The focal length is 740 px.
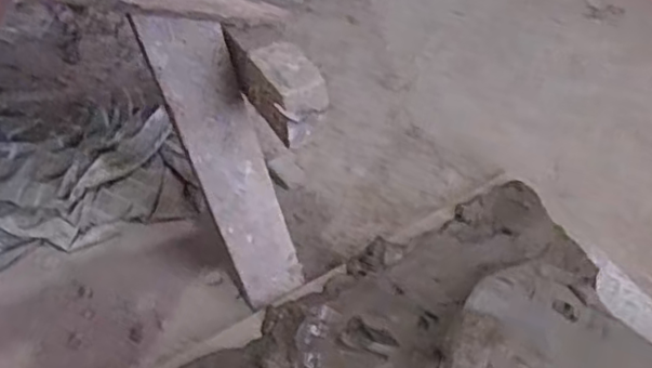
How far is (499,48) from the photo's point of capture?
0.902m

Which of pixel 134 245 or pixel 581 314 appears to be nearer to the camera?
pixel 581 314

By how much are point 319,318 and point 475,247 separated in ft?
0.547

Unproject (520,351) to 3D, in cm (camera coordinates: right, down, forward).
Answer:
(15.9, 13.6, 61.0)

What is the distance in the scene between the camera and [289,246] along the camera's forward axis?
649 millimetres

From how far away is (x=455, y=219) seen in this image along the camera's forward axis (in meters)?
0.720

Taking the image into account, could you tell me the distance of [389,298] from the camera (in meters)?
0.664

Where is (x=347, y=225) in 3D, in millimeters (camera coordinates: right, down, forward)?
(22, 42, 746)

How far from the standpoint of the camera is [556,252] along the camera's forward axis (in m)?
0.696

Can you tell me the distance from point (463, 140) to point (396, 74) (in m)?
0.123

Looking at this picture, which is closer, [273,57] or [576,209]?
[273,57]

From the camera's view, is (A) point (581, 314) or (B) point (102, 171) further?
(B) point (102, 171)

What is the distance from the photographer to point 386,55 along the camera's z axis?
89.3 centimetres

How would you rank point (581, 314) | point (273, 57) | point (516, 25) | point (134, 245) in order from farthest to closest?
point (516, 25), point (134, 245), point (581, 314), point (273, 57)

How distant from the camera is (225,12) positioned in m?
0.473

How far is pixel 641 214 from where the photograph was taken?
2.492 feet

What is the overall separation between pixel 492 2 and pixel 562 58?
4.85 inches

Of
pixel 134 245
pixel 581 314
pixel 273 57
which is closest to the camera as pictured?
pixel 273 57

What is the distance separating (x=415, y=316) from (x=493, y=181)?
19.3 cm

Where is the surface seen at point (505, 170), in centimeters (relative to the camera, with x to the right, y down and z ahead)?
(19.0, -1.4, 78.6)

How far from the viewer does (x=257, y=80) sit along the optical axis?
0.502 meters

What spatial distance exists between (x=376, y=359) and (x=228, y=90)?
260 mm

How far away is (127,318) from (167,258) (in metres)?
0.071
